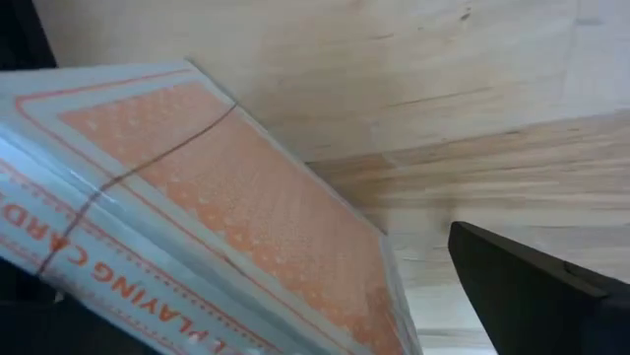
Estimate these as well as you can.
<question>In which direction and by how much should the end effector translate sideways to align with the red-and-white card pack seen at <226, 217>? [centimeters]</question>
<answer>left by 2.7</answer>
